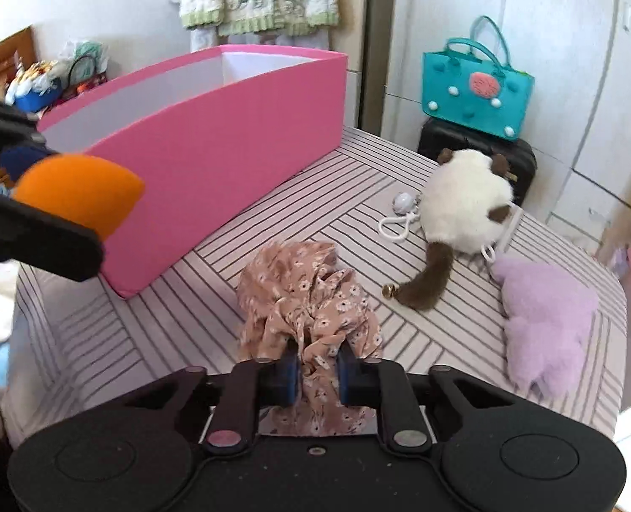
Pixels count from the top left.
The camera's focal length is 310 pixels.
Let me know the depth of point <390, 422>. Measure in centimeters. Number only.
5.9
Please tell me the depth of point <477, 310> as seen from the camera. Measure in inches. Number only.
7.6
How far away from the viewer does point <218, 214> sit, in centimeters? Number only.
23.5
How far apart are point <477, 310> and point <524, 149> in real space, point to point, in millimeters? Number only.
784
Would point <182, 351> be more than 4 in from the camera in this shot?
Yes.
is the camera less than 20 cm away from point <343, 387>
Yes.
